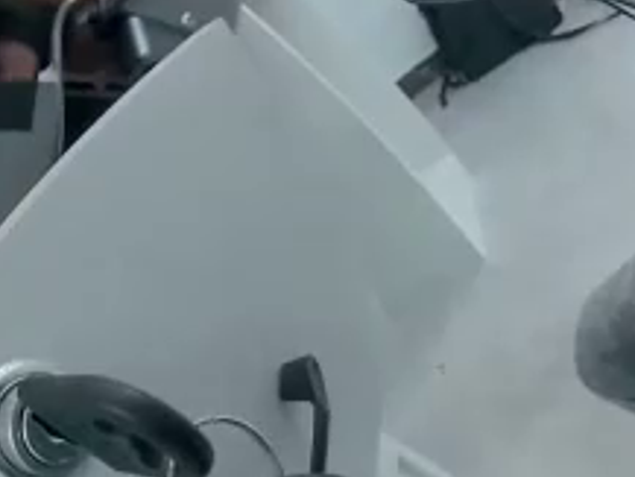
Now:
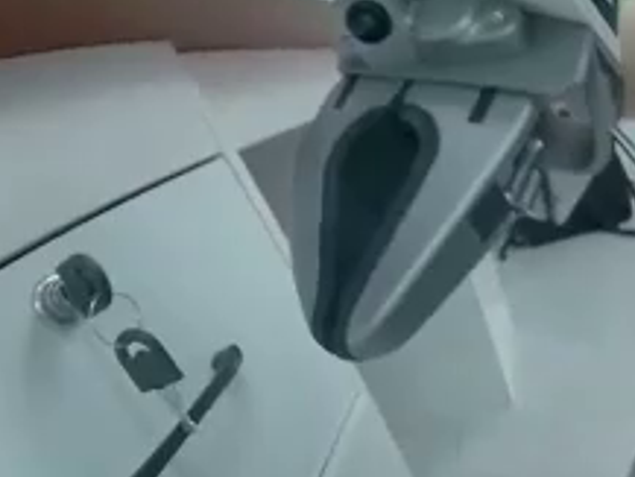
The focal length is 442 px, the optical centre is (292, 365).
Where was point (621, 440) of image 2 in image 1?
[601, 268]
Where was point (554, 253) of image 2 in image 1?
[496, 80]
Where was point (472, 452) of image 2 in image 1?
[456, 322]
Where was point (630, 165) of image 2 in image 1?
out of view
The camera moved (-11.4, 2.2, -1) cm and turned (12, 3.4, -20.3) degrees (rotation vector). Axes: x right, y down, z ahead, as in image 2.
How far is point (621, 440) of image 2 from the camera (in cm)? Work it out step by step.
Same point in image 1: (601, 268)
Lens distortion: too large to triangulate
Depth: about 68.8 cm
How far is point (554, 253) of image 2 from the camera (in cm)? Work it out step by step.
Same point in image 1: (496, 80)
Lens distortion: too large to triangulate
Depth: about 136.9 cm
